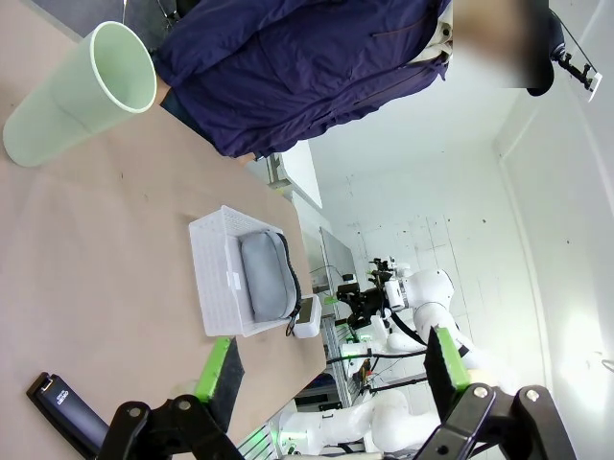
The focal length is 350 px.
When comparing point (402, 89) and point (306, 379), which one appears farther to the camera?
point (306, 379)

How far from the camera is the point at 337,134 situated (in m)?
3.166

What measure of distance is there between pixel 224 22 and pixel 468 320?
3494mm

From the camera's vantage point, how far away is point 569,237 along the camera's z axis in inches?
91.44

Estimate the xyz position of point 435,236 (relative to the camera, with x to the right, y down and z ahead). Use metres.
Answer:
(1.326, 0.002, 3.489)

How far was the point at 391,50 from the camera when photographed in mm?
576

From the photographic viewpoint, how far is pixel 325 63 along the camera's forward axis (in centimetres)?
58.0

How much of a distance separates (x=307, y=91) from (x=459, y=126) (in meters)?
3.032

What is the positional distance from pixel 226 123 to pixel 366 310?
57.9 centimetres

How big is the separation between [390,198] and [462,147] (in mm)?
1009

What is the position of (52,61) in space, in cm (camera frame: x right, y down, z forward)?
(-32.2, -21.9, 31.2)

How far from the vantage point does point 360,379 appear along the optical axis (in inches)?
88.48

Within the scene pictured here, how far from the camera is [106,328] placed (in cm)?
34.4

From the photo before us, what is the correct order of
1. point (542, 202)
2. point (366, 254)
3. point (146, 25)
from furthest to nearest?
point (366, 254)
point (542, 202)
point (146, 25)

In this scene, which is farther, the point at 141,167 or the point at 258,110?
the point at 258,110

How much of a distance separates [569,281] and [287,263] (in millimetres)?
2864

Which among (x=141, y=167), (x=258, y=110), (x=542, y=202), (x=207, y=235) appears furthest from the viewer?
(x=542, y=202)

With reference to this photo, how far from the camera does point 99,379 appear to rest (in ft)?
1.013

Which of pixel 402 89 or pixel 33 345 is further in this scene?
pixel 402 89

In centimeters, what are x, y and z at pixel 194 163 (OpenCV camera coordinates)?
(-21.9, -13.9, 63.3)

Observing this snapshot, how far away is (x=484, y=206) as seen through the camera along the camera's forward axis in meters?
3.386

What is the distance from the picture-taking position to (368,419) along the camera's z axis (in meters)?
0.902

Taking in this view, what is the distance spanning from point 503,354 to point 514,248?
1.102m
